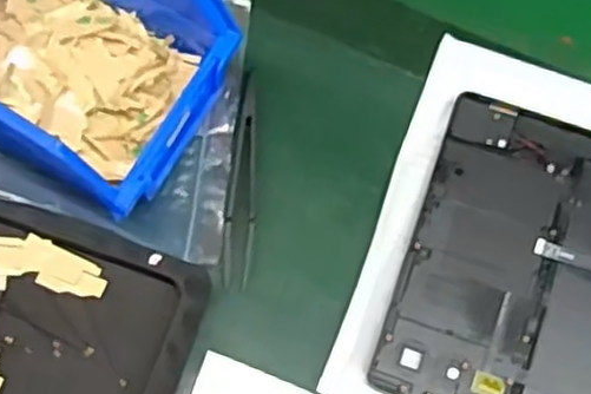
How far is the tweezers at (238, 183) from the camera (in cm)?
38.7
